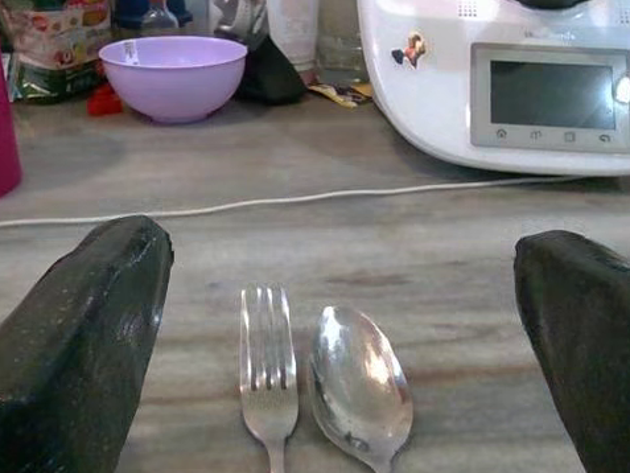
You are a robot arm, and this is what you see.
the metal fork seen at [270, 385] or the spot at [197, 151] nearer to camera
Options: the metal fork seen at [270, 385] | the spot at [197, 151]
the metal fork seen at [270, 385]

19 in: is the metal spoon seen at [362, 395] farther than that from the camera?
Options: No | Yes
No

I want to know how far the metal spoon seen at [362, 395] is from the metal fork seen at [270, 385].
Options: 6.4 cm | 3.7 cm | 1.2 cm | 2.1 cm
3.7 cm

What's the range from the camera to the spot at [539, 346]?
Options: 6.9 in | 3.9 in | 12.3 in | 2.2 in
3.9 in

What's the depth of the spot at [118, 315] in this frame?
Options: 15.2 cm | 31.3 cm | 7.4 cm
7.4 cm

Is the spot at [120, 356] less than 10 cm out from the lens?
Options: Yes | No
Yes

